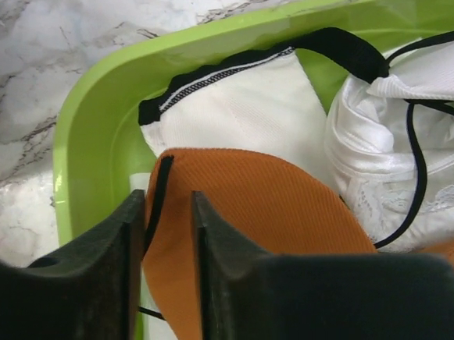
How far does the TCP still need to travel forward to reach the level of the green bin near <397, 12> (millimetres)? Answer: 120
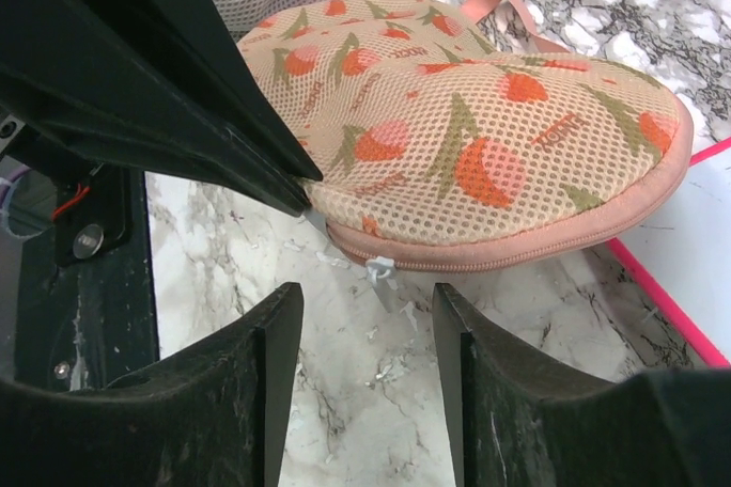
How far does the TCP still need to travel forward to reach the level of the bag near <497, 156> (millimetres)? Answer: 35
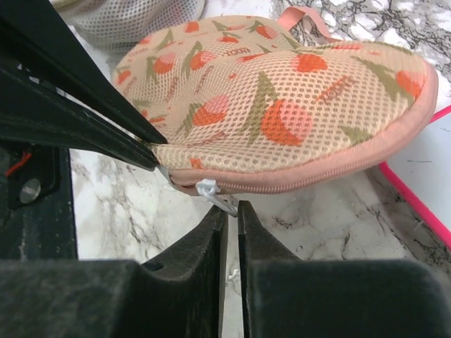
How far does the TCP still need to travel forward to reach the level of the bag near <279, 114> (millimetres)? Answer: 22
